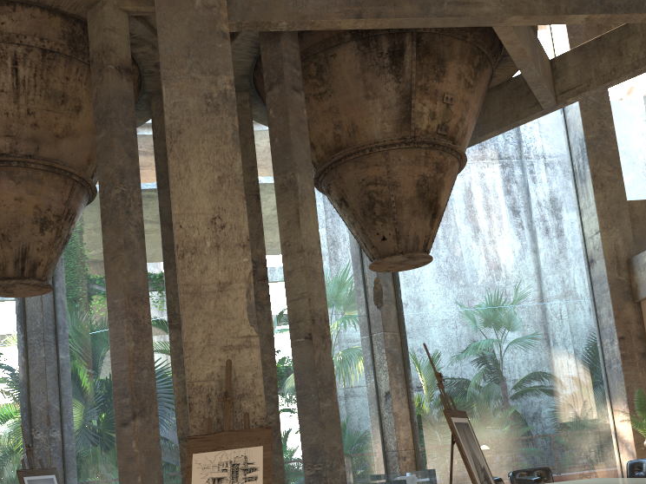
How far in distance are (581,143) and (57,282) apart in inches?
1167

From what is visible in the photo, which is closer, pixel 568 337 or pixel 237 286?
pixel 237 286

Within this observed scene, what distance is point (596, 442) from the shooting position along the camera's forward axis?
158 feet

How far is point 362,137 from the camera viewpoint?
30.8ft

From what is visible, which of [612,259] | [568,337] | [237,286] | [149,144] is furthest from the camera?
[568,337]

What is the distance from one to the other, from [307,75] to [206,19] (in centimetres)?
259

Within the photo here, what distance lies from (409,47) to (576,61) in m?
2.82

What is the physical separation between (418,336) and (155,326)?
57.5 ft

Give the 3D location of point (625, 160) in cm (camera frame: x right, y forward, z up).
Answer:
(2171, 5686, 567)

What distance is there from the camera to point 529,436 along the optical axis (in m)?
46.6

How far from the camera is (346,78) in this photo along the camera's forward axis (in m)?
9.29

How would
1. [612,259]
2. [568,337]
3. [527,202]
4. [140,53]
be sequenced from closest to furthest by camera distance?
[140,53]
[612,259]
[568,337]
[527,202]

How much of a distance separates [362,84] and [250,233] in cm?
241

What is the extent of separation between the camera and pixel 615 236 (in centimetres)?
1289

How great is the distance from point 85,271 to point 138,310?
1537 inches

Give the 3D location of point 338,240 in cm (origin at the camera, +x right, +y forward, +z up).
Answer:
(99, 5065, 4)

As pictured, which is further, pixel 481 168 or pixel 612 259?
pixel 481 168

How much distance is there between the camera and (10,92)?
27.8ft

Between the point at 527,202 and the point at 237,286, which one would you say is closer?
the point at 237,286

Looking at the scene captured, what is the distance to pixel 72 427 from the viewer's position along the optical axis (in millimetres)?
35232

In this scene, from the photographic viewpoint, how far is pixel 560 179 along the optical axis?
56815mm

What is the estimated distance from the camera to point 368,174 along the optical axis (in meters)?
9.45

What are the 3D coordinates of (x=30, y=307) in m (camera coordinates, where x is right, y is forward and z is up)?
(-4.46, 11.52, -0.99)
